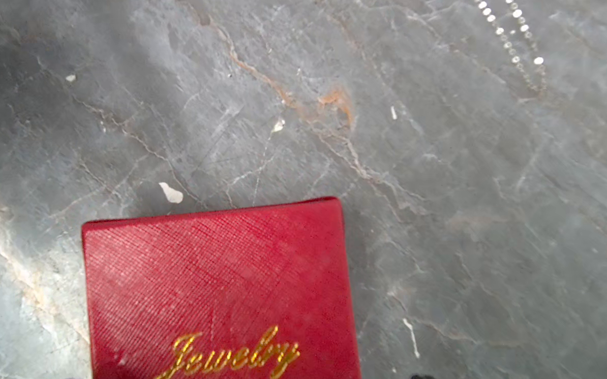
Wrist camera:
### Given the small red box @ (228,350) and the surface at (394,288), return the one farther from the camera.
The surface at (394,288).

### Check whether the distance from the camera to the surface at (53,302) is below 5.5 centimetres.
No.

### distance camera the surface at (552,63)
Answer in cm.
18.6 centimetres.

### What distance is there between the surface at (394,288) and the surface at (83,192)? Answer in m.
0.137 metres.

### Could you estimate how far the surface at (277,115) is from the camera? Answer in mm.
152 millimetres.

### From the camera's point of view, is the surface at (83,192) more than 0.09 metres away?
Yes.

